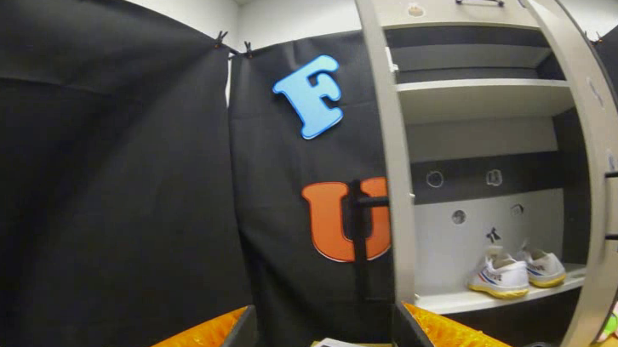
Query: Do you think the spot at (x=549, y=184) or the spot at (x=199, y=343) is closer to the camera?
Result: The spot at (x=199, y=343).
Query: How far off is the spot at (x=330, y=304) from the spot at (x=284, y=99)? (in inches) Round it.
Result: Roughly 36in.
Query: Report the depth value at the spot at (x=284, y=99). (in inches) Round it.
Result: Roughly 41in.
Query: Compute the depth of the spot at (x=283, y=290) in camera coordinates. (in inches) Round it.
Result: Roughly 38in.
